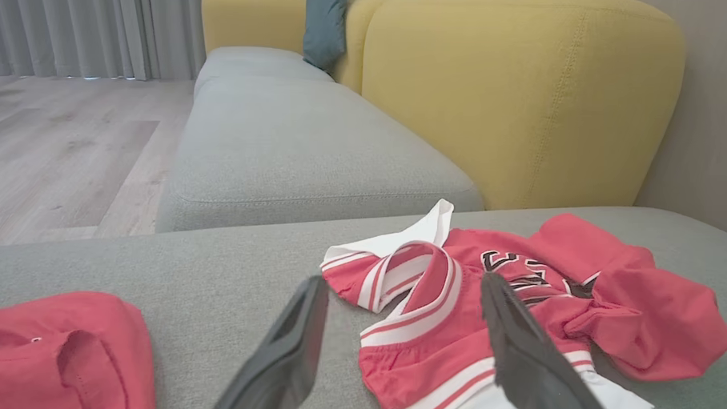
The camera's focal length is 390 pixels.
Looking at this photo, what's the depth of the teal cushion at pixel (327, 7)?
180.4 centimetres.
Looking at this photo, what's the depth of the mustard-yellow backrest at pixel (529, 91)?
66.9 centimetres.
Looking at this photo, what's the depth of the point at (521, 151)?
69.8 centimetres.
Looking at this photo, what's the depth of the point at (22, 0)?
299.0 centimetres.
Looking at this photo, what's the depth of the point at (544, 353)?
6.9 centimetres.
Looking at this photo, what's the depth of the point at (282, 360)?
7.5 centimetres.
